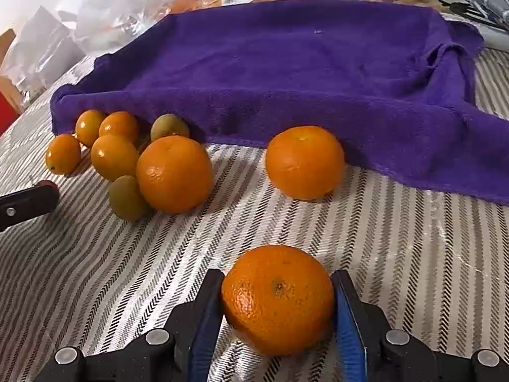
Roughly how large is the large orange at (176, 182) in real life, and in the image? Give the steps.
Actual size ≈ 4.1 cm
Edges: (165, 136), (184, 212)
Size in pixels = √((184 - 165)² + (212 - 136)²) = 78 px
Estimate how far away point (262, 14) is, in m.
0.316
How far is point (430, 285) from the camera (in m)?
0.120
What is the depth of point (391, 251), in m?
0.134
